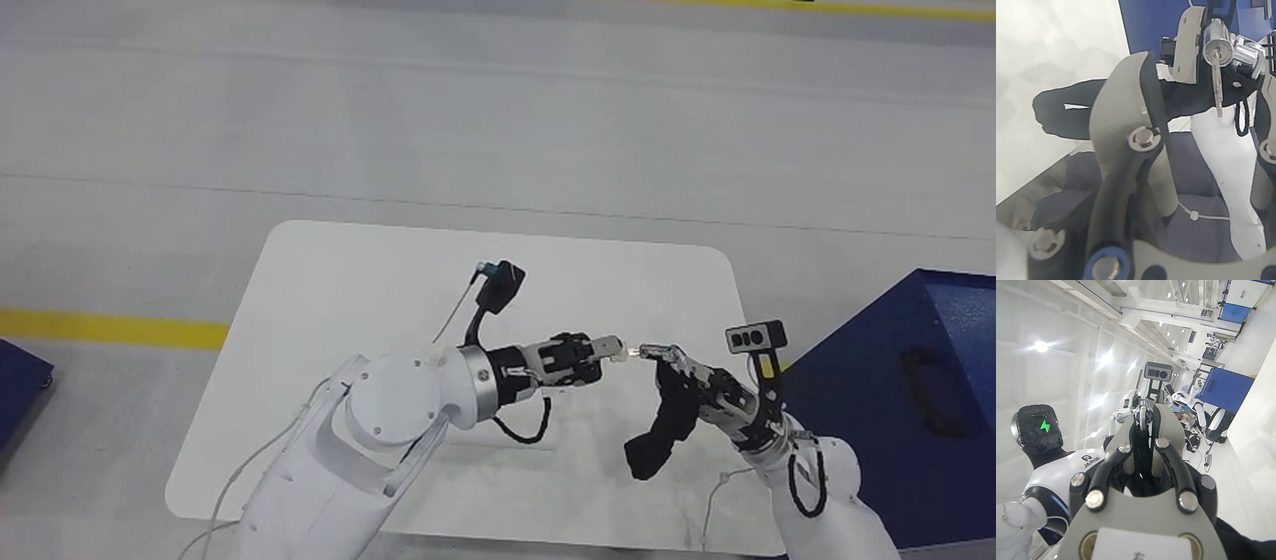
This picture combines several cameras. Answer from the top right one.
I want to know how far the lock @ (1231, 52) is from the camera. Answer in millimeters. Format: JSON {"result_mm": 158}
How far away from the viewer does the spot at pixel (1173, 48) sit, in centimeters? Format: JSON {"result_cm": 23.9}
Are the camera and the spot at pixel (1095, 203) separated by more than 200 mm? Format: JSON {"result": false}
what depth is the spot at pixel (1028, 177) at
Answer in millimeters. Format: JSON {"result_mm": 451}
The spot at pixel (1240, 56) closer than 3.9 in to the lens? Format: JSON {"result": false}
